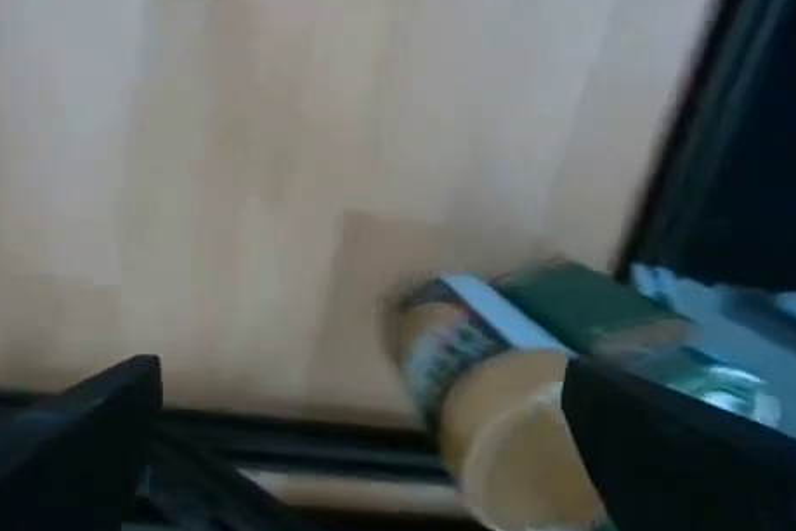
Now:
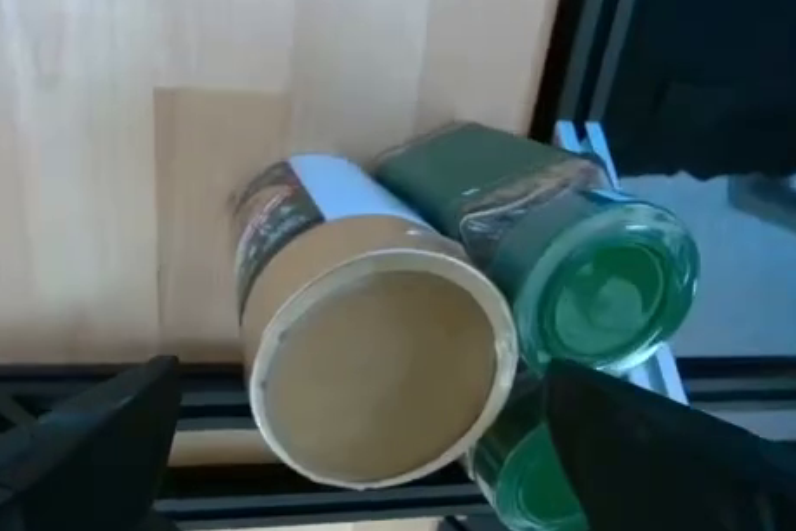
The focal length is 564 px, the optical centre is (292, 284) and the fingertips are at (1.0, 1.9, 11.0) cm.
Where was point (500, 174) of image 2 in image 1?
[618, 320]
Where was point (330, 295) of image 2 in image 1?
[530, 414]
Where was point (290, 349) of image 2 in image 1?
[503, 458]
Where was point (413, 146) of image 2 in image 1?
[530, 275]
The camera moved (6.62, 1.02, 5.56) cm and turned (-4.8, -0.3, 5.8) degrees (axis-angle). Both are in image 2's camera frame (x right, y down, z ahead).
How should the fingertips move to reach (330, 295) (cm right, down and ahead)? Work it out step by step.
Same point in image 1: (530, 414)
Lens distortion: small
Without the rotation = (530, 414) rotated by (4.8, 0.3, -5.8) degrees = (540, 341)
Shift in x = 540 - 330 = 210 px
Pixels from centre = 540 - 292 = 248 px
Depth = (focal length · move right - pixels from centre · move ahead) / shift = (564 · 6.62 - 248 · 5.56) / 210 = (3733.68 - 1378.88) / 210 = 2354.8 / 210 = 11.2 cm
Right of the camera = (x - centre x) · depth / focal length = (330 - 292) · 11.2 / 564 = 0.8 cm
Down from the camera = (y - centre y) · depth / focal length = (295 - 284) · 11.2 / 564 = 0.2 cm
From the fingertips = (right, down, depth) - fingertips = (0.8, 0.2, 11.2) - (1.0, 1.9, 11.0) = (-0.2, -1.7, 0.2) cm
Between the fingers? maybe
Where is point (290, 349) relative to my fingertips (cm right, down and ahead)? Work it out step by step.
Same point in image 1: (503, 458)
Lens distortion: small
Without the rotation = (503, 458) rotated by (4.8, 0.3, -5.8) degrees = (516, 386)
Shift in x = 516 - 290 = 226 px
Pixels from centre = 516 - 292 = 224 px
Depth = (focal length · move right - pixels from centre · move ahead) / shift = (564 · 6.62 - 224 · 5.56) / 226 = (3733.68 - 1245.44) / 226 = 2488.24 / 226 = 11.0 cm
Right of the camera = (x - centre x) · depth / focal length = (290 - 292) · 11.0 / 564 = 0.0 cm
Down from the camera = (y - centre y) · depth / focal length = (349 - 284) · 11.0 / 564 = 1.3 cm
From the fingertips = (right, down, depth) - fingertips = (0.0, 1.3, 11.0) - (1.0, 1.9, 11.0) = (-1.0, -0.6, 0.0) cm
Between the fingers? yes
